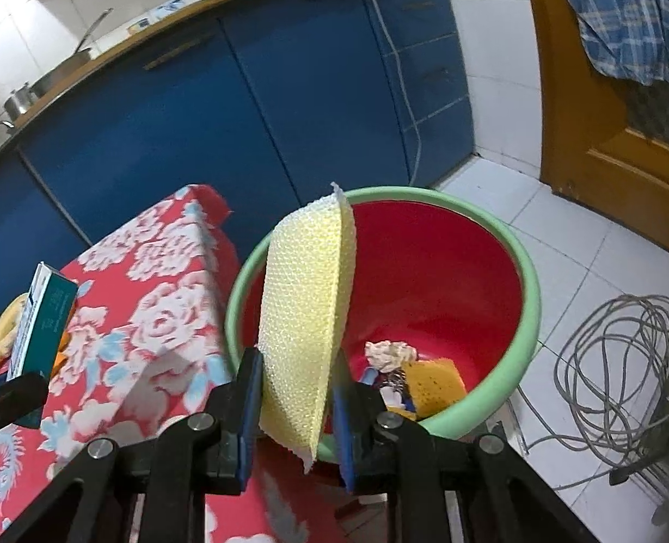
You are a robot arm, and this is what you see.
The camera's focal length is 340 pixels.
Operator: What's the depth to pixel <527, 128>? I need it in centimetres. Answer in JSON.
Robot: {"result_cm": 94.2}
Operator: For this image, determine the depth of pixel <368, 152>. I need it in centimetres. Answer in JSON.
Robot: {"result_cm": 88.2}
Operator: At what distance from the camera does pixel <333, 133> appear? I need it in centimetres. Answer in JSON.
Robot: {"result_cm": 78.7}
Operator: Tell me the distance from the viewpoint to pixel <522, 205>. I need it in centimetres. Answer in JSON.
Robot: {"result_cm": 97.2}
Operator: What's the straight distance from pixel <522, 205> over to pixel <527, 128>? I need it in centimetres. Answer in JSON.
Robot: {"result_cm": 27.4}
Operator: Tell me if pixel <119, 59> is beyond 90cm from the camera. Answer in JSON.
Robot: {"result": false}
